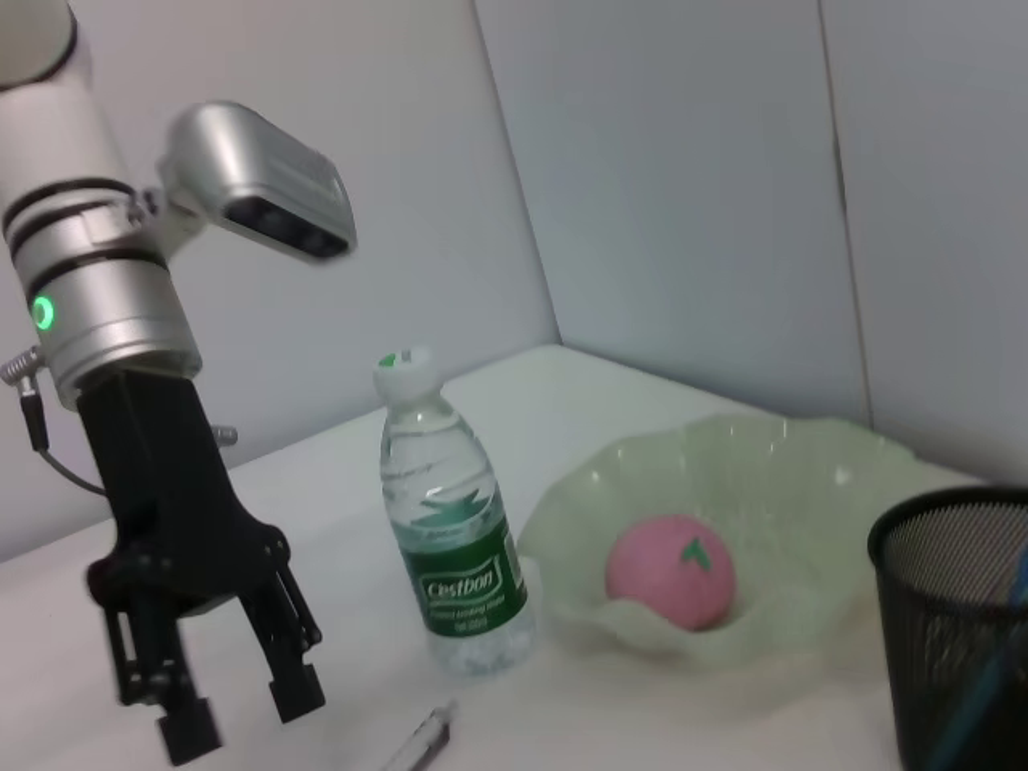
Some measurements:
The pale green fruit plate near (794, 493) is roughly 198mm across.
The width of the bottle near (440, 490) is 56mm.
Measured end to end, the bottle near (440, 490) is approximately 178mm.
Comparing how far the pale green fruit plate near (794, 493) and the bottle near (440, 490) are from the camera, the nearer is the bottle.
